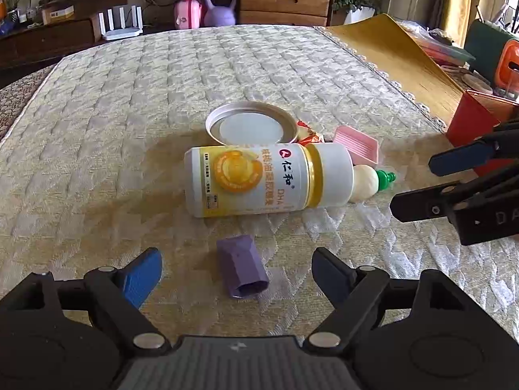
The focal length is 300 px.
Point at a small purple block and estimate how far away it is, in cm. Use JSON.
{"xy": [242, 268], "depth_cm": 15.7}
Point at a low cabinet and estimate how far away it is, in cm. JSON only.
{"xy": [280, 4], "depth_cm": 142.5}
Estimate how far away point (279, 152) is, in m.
0.183
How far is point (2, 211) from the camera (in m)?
0.194
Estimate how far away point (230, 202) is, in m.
0.178
